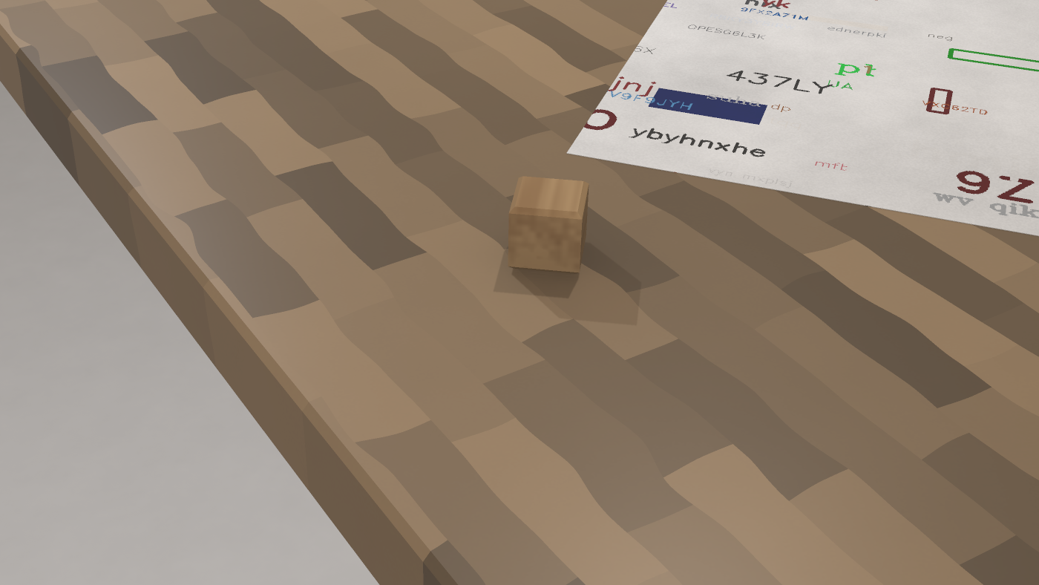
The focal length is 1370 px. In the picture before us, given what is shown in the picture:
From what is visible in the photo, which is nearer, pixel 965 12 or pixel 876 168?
pixel 876 168

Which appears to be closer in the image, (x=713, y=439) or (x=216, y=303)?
(x=713, y=439)

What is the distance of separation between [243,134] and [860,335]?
20.9 centimetres

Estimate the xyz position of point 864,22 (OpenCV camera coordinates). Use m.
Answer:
(0.134, -0.105, 0.533)

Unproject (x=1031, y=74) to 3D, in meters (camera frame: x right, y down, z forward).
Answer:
(0.185, -0.079, 0.496)

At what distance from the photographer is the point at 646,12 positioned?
0.54 metres

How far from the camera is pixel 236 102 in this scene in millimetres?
467

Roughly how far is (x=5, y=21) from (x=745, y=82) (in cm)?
27.8

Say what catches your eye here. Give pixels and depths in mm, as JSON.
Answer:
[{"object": "block", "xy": [548, 224], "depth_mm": 373}]

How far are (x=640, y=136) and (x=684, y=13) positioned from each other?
10.8 centimetres

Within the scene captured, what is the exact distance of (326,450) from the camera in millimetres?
326

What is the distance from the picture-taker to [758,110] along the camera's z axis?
0.47 metres

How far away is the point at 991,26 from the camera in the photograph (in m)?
0.53

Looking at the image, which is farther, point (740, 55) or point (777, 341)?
point (740, 55)

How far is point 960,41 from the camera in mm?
520

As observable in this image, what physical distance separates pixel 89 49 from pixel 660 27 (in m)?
0.21

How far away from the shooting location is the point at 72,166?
1.555 ft

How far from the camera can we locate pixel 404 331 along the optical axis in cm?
35.8
